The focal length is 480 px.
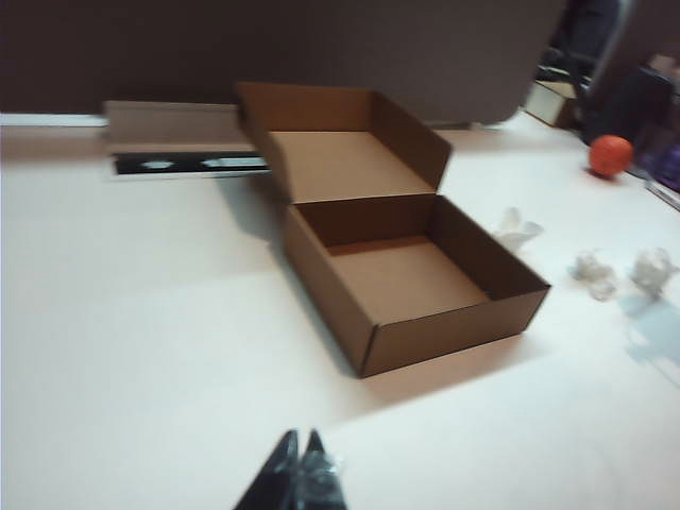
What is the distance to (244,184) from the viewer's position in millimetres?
637

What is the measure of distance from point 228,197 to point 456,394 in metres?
0.36

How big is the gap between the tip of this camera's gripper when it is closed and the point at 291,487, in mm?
10

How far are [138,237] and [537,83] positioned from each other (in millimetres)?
1047

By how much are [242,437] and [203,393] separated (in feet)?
0.16

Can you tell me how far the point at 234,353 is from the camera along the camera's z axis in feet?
1.33

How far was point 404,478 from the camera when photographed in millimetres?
345

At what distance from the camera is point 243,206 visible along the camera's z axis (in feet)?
1.94

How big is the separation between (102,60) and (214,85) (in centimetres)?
14.3

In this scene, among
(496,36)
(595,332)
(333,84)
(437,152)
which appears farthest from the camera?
(496,36)

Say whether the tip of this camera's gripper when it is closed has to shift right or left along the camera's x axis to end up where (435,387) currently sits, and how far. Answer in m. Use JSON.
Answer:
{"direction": "right", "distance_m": 0.084}

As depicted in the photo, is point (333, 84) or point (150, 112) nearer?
point (150, 112)

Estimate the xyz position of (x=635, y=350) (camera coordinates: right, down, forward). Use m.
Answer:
(0.306, 0.100, 0.517)

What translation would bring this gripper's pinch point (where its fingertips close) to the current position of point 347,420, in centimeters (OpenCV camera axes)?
(0.8, 8.9, 27.9)

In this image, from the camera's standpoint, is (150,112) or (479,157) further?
(479,157)

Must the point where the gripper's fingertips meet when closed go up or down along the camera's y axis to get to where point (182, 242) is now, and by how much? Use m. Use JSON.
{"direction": "up", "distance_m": 0.052}

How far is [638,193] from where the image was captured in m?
0.90

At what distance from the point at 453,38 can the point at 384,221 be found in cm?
43.0

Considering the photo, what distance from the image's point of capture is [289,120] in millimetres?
652

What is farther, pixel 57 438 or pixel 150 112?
pixel 150 112

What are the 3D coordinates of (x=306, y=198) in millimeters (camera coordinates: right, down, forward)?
(-46, -62, 516)

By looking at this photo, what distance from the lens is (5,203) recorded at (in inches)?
19.82

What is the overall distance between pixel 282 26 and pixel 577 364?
22.51 inches

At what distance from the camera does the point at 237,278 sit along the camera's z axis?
0.48 m

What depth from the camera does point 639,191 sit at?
907mm

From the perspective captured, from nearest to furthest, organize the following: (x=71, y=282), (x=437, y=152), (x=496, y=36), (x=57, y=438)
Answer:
1. (x=57, y=438)
2. (x=71, y=282)
3. (x=437, y=152)
4. (x=496, y=36)

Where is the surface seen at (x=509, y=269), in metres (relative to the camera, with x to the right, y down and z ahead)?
(0.169, 0.014, 0.508)
